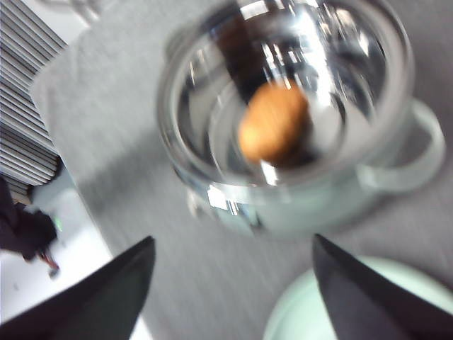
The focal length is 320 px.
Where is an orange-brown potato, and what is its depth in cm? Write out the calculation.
Position in the image: (276, 118)
Edges: (251, 160), (295, 83)
Span in the image = √((295 − 251)² + (160 − 83)²) = 89 px
Physical span ≈ 9.2 cm
Distance = focal length × physical span ÷ span in the image = 320 × 9.2 ÷ 89 = 33.1 cm
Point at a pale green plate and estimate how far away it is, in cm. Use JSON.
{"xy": [299, 316], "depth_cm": 32.0}
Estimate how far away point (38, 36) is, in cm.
125.0
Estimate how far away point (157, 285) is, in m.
0.40
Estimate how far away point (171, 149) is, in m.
0.31
